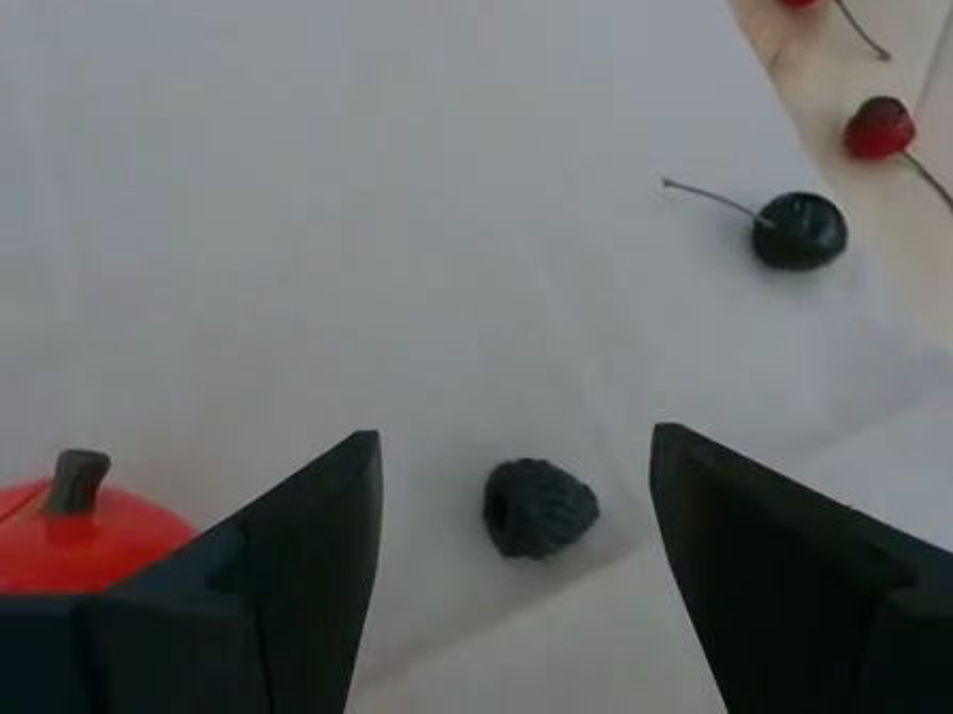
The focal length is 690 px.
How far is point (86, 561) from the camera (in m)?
0.115
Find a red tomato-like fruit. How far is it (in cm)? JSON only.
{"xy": [5, 544], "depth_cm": 11.4}
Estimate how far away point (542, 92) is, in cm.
22.0
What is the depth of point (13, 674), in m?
0.036
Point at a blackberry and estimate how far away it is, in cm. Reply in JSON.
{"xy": [540, 506], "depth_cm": 16.2}
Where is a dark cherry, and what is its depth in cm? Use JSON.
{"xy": [802, 229], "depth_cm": 20.0}
